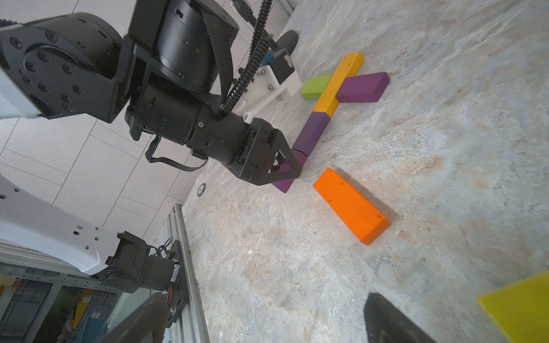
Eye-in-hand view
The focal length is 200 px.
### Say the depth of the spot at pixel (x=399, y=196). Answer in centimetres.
19 cm.

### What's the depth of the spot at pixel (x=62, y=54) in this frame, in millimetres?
153 mm.

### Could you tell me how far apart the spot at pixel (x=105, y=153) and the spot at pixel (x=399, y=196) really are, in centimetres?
76 cm.

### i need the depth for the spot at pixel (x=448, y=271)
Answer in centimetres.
14 cm.

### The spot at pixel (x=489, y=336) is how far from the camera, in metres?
0.12 m.

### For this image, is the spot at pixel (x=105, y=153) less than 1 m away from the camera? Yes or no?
Yes.

